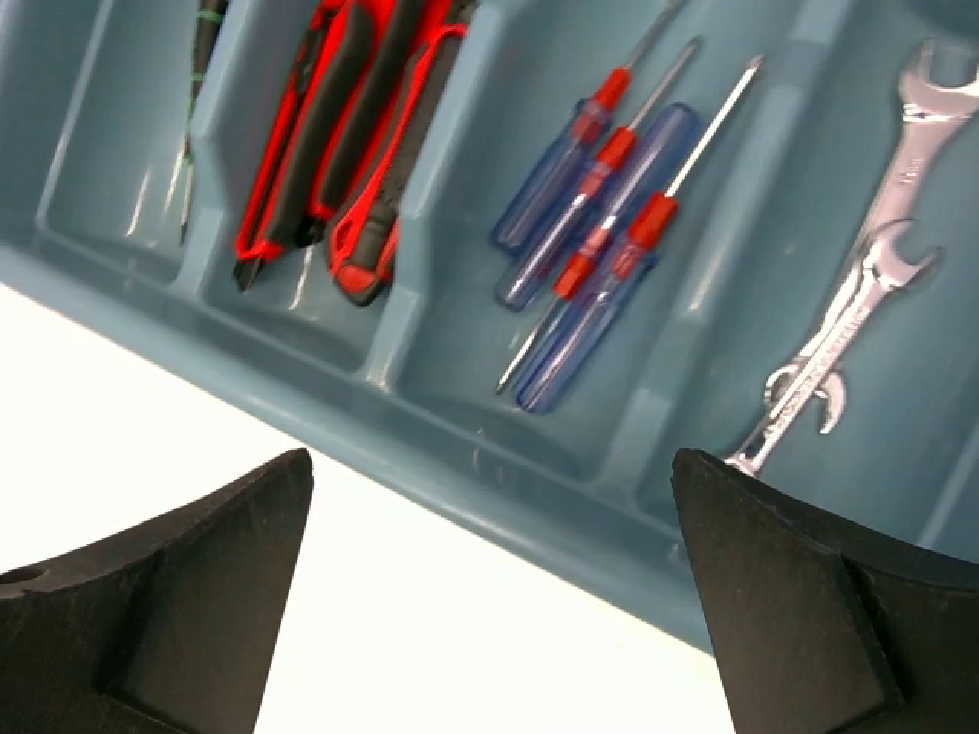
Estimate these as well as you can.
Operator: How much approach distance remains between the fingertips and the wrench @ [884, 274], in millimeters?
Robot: 125 mm from the fingertips.
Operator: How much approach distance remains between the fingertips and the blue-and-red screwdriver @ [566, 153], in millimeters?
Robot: 182 mm from the fingertips.
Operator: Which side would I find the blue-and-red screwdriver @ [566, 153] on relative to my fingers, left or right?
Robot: For the blue-and-red screwdriver @ [566, 153], it's right.
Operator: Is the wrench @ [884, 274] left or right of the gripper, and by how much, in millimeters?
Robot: My estimate is 176 mm to the right.
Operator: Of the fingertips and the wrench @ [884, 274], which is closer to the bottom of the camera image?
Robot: The fingertips are closer to the bottom edge than the wrench @ [884, 274].
